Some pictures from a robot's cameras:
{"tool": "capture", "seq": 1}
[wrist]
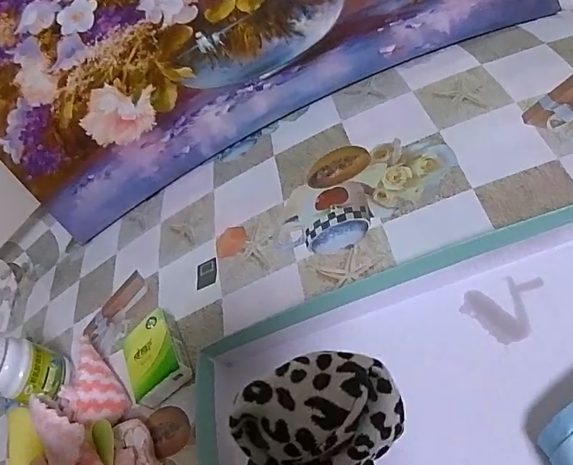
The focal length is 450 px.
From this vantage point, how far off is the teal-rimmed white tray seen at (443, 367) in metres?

Approx. 0.224 metres

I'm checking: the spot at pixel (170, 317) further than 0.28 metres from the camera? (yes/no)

Yes

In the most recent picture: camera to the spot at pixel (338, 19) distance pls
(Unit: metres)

Approx. 0.380 metres

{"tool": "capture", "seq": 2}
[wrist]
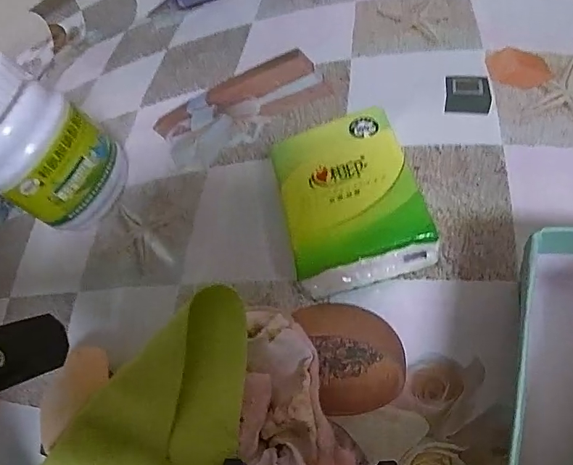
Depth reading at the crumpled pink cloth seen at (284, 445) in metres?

Approx. 0.120 metres

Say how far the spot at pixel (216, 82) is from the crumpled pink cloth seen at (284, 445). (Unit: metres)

Approx. 0.205 metres

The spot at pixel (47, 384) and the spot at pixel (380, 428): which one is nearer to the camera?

The spot at pixel (380, 428)

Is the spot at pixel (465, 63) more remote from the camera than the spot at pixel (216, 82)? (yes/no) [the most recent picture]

No

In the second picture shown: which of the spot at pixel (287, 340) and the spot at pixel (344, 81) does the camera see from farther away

The spot at pixel (344, 81)

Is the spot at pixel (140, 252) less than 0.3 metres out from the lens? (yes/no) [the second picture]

Yes

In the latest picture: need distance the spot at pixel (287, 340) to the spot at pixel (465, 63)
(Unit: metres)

Approx. 0.157 metres

